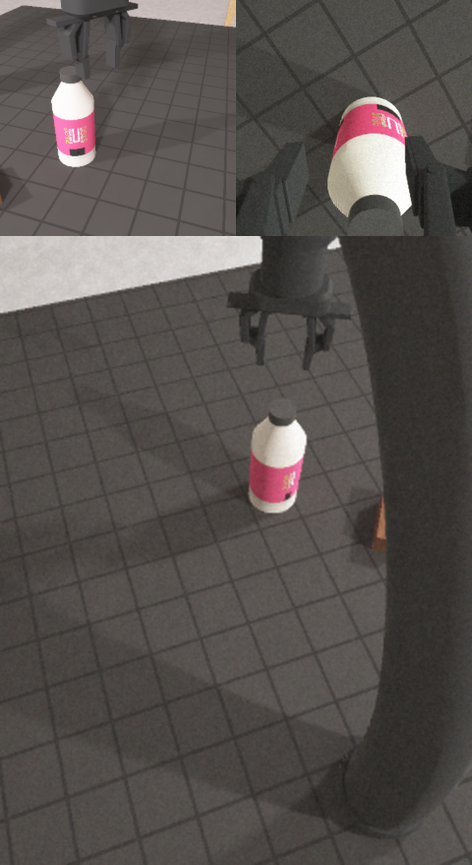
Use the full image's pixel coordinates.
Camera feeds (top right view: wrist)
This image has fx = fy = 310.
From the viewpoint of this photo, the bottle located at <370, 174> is 18.6 cm away.
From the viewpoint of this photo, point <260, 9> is 28.0 cm away.
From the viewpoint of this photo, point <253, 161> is 33.0 cm away.
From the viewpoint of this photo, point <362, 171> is 18.9 cm away.
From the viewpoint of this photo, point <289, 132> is 31.8 cm away.
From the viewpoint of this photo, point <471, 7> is 27.0 cm away.
